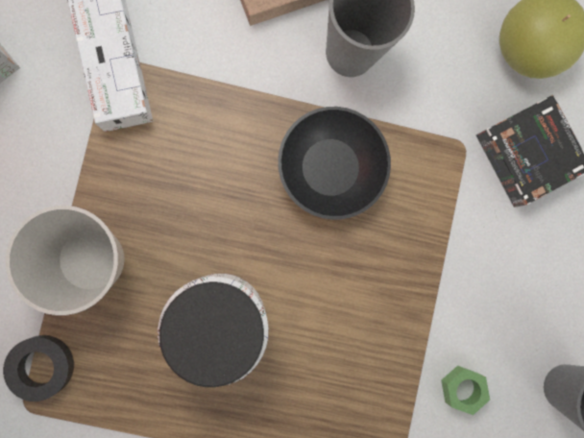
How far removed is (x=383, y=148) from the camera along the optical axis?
1.854 ft

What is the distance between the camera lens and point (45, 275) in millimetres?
532

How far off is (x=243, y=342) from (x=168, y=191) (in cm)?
19.2

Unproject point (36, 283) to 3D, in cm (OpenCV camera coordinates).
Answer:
(-21.7, 5.5, 51.0)

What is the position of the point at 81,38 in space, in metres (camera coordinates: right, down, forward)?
(-0.191, -0.163, 0.545)

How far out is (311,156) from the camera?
586mm

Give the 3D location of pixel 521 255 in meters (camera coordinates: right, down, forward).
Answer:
(0.231, 0.036, 0.601)

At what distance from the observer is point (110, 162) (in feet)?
1.894

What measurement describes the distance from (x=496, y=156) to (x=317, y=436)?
323 millimetres

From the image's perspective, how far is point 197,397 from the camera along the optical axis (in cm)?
56.8

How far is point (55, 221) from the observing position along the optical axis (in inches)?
20.22

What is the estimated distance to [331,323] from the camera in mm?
581

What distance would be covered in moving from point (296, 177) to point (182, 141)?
11.6 cm

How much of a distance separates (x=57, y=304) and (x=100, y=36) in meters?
0.243

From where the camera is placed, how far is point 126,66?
21.51 inches

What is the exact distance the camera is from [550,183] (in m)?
0.575
